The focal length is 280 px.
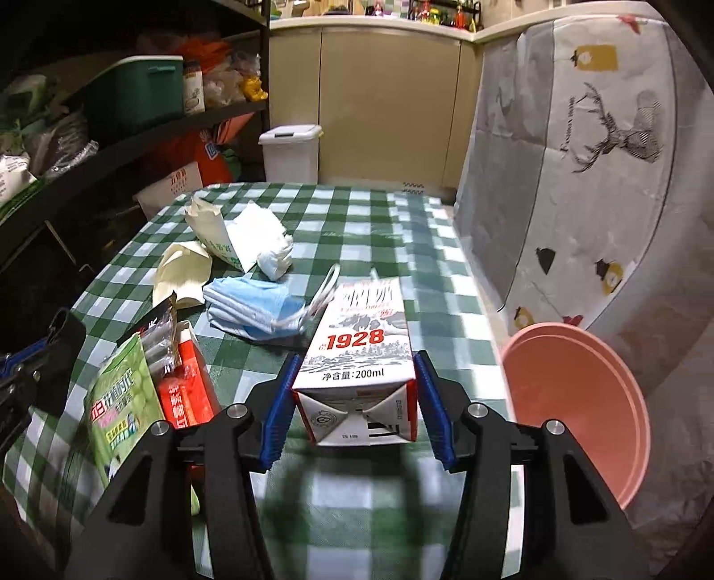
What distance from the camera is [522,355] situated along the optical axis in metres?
0.284

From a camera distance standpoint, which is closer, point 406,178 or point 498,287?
point 498,287

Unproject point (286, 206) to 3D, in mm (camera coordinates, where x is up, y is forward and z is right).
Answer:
(131, 394, -108)

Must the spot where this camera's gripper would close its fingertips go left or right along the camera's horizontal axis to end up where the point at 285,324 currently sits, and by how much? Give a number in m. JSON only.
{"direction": "left", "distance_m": 0.050}

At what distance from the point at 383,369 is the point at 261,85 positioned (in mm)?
1165

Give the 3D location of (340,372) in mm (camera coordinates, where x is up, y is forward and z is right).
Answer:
(-30, 101, -6)

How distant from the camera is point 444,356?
0.202m

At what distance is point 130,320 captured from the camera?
8.12 inches

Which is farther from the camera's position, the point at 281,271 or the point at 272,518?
the point at 281,271

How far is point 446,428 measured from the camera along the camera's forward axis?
69 millimetres

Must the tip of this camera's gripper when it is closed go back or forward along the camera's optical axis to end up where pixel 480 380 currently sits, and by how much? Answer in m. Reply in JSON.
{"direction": "forward", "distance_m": 0.056}

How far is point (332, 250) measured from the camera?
30.7 cm

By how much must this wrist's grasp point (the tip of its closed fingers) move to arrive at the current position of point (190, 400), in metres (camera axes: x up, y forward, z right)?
(-0.030, 0.006, -0.102)

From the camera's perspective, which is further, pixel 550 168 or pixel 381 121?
pixel 381 121

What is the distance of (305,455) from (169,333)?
0.118 m

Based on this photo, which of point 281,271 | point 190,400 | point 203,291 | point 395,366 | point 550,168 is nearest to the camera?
point 395,366

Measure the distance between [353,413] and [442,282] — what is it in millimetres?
203

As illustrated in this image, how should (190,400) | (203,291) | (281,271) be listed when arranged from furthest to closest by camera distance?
(281,271) > (203,291) > (190,400)

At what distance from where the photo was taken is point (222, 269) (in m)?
0.272

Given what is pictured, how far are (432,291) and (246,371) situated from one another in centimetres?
18.3

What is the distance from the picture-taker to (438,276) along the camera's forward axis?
27.9 cm

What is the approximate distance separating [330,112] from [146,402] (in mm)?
1140

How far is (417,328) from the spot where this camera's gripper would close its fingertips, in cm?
10.7

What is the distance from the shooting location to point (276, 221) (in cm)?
30.2

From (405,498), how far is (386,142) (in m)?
1.179

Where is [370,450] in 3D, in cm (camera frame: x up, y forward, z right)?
(-9.6, 14.8, 0.8)

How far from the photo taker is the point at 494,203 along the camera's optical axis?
71.8 centimetres
